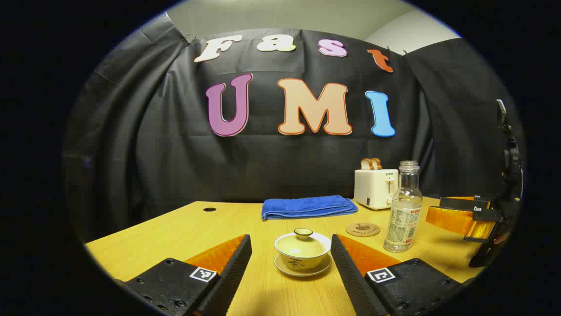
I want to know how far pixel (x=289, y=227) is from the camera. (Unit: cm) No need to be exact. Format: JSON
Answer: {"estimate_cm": 39}
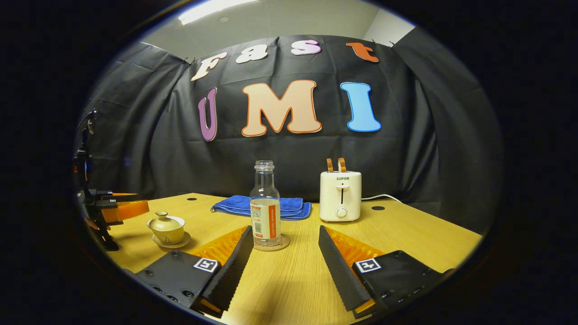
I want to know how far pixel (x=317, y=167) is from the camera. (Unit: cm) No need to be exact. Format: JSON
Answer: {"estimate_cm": 61}
